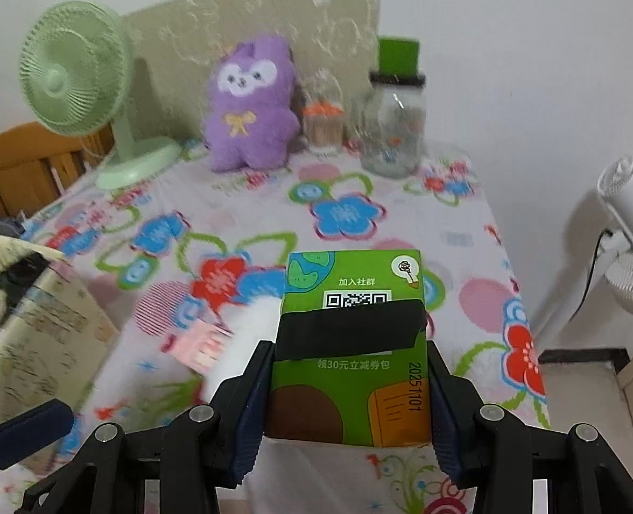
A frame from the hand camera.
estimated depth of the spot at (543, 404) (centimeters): 18.7
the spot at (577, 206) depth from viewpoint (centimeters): 52.9
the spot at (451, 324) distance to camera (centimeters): 25.1
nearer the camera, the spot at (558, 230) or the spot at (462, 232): spot at (462, 232)
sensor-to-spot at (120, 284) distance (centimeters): 30.3
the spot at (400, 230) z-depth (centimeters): 34.5
